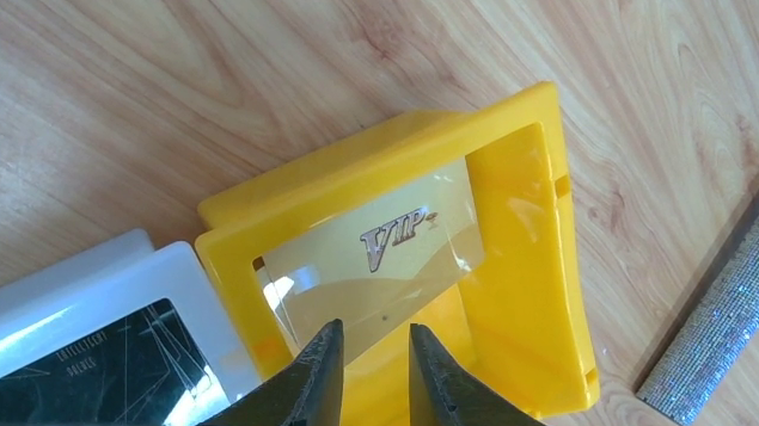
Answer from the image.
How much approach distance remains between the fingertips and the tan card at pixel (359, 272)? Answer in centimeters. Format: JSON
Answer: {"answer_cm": 4.0}
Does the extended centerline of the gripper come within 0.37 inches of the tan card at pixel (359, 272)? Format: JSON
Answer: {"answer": false}
